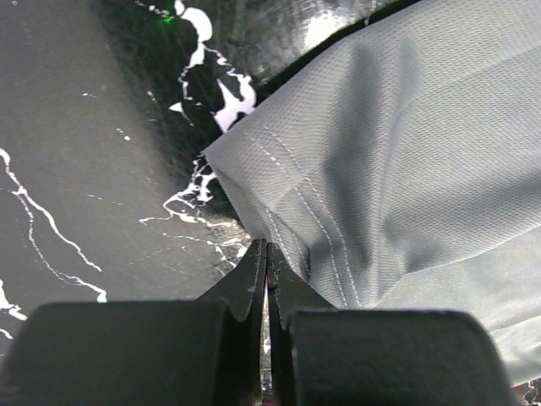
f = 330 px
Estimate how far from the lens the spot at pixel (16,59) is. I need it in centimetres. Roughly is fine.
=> It's roughly 10 centimetres from the lens.
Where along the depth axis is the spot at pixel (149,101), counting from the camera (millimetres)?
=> Estimated at 115 millimetres.
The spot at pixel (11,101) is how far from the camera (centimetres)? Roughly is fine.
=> About 11 centimetres.
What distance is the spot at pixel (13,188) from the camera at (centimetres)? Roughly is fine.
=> Close to 13 centimetres.
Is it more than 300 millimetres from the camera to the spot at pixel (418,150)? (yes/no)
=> no
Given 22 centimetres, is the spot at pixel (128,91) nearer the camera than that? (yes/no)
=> yes
